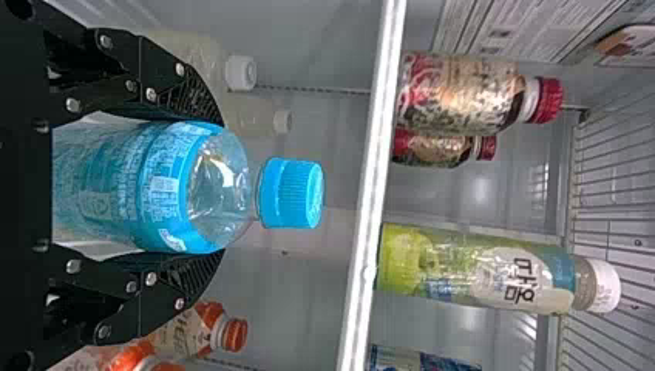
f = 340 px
1. Let me know the depth of the point at column 306, row 51. Use m. A rough figure will do. Answer in a sentence.
The point at column 306, row 51 has a depth from the camera of 0.43 m.
2. Let me know the depth of the point at column 456, row 342. Use m. A rough figure will do. Answer in a sentence.
The point at column 456, row 342 has a depth from the camera of 0.52 m.
3. Let me know the depth of the point at column 96, row 22. Use m. A rough figure will do. Answer in a sentence.
The point at column 96, row 22 has a depth from the camera of 0.32 m.
4. Let me know the depth of the point at column 492, row 87. Use m. A rough figure will do. Answer in a sentence.
The point at column 492, row 87 has a depth from the camera of 0.25 m.
5. Let me know the depth of the point at column 597, row 302. Use m. A rough figure will do. Answer in a sentence.
The point at column 597, row 302 has a depth from the camera of 0.24 m.
6. Let me know the depth of the point at column 156, row 224. Use m. A rough figure will do. Answer in a sentence.
The point at column 156, row 224 has a depth from the camera of 0.13 m.
7. Camera-to-point at column 623, row 241 range? Use m. A rough figure will do. Answer in a sentence.
The estimated depth of the point at column 623, row 241 from the camera is 0.40 m.
8. Distance between the point at column 623, row 241 and the point at column 597, row 302 please
Use m. A rough figure will do. Answer in a sentence.
Taking depth into account, the point at column 623, row 241 and the point at column 597, row 302 are 0.23 m apart.
